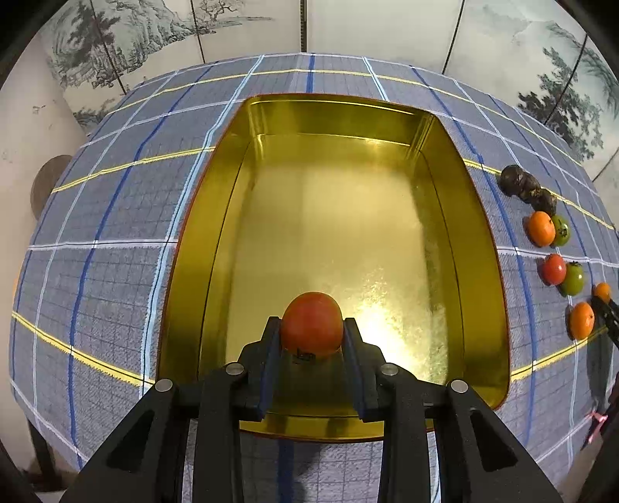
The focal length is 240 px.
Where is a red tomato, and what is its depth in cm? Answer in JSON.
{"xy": [312, 325], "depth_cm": 10.8}
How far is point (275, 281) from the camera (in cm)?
15.3
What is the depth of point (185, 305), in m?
0.11
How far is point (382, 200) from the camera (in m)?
0.18
